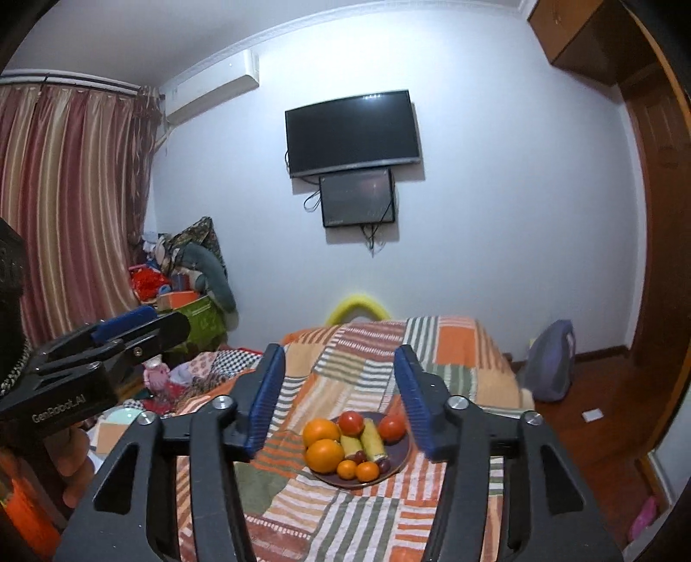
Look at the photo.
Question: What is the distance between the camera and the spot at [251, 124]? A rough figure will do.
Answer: It's about 1.47 meters away.

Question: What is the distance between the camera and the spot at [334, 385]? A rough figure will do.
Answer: It's about 0.63 meters away.

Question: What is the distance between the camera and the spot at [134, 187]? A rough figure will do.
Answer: It's about 1.54 meters away.

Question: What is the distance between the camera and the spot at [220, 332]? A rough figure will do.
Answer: It's about 1.74 meters away.

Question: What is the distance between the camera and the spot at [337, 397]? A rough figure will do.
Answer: It's about 0.59 meters away.

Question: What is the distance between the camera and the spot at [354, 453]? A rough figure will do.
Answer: It's about 0.38 meters away.

